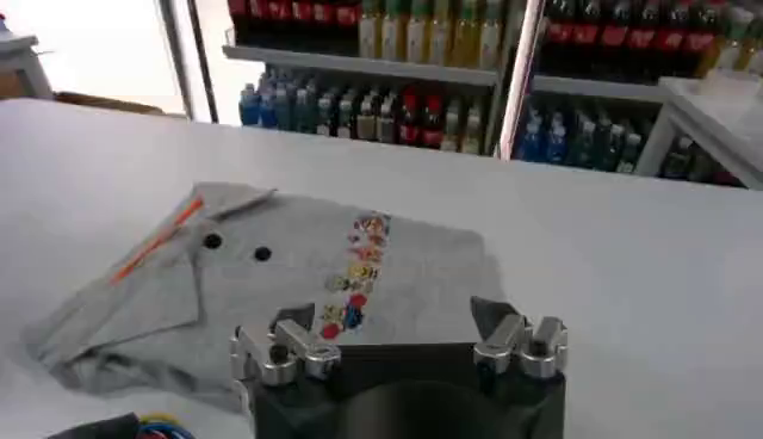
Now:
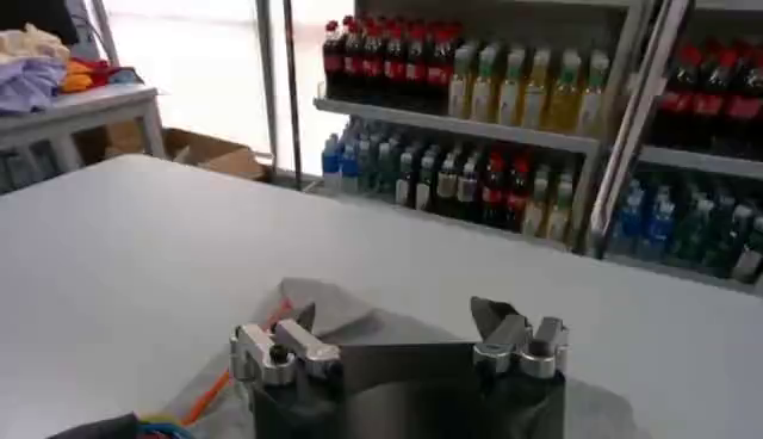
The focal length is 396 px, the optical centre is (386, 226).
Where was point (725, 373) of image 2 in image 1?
[564, 221]
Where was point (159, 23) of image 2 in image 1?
out of view
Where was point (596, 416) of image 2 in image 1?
[466, 256]
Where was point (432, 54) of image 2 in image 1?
out of view
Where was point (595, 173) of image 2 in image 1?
[498, 104]
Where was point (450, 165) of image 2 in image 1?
[367, 106]
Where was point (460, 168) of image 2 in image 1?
[377, 109]
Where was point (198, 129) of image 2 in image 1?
[96, 92]
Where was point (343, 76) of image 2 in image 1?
[251, 21]
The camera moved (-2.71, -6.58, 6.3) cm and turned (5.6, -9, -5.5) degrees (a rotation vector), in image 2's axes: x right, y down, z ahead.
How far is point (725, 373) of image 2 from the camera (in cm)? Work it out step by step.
Match in image 1: (564, 221)
Lens distortion: small
With the camera's turn undone = (564, 221) rotated by (-5.6, 9, 5.5) degrees = (644, 283)
Disparity in y = 283 - 373 = -90 px
Pixels from centre = 283 - 226 = 57 px
Depth = (focal length * move down - pixels from centre * move ahead) / disparity = (396 * (-6.58) - 57 * 6.3) / (-90) = (-2605.68 - 359.1) / (-90) = -2964.78 / (-90) = 32.9 cm
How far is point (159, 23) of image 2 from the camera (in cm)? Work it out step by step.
Match in image 1: out of view, so can't triangulate
Depth by eye: about 227.4 cm
